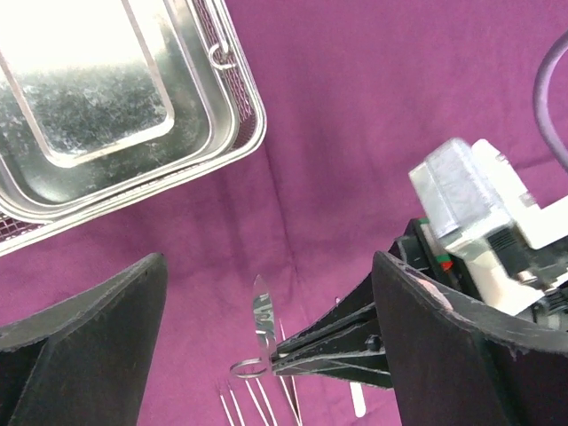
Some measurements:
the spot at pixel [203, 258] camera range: 30.9 cm.
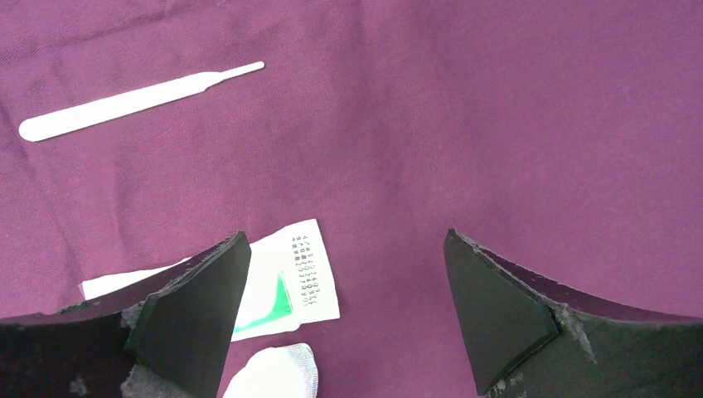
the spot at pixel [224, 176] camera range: 19.5 cm.
